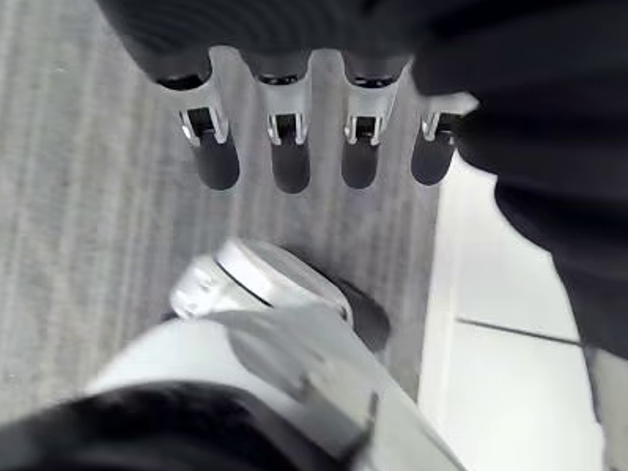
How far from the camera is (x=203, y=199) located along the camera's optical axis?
0.569m

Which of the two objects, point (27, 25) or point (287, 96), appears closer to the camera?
point (287, 96)

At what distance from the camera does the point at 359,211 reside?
1.862 ft

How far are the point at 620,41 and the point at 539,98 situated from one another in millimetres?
13

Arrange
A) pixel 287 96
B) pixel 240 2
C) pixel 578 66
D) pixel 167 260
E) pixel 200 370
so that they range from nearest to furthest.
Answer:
1. pixel 578 66
2. pixel 240 2
3. pixel 200 370
4. pixel 287 96
5. pixel 167 260

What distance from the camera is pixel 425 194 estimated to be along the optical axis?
1.863 ft

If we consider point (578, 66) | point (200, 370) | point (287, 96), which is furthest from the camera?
point (287, 96)

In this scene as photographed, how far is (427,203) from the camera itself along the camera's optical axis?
1.862 ft

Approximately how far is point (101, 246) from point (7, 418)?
21.4 cm

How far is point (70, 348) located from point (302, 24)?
0.580 m

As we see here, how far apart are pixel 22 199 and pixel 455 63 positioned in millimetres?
611

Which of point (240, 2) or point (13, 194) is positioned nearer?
point (240, 2)

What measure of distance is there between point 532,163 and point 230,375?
8.5cm

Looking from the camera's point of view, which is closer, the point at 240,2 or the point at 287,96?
the point at 240,2

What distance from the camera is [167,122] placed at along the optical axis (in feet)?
1.871

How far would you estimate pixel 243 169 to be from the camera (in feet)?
1.866

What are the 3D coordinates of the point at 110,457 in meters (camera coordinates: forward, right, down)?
(0.088, -0.035, 0.038)

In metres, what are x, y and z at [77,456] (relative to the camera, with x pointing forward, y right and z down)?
(0.087, -0.040, 0.038)

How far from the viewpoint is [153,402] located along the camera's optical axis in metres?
0.101

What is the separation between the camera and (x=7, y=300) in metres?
0.570

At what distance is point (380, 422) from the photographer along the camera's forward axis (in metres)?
0.128

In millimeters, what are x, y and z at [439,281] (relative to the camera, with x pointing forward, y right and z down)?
(553, 151, 54)

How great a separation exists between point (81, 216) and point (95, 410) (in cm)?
52.2
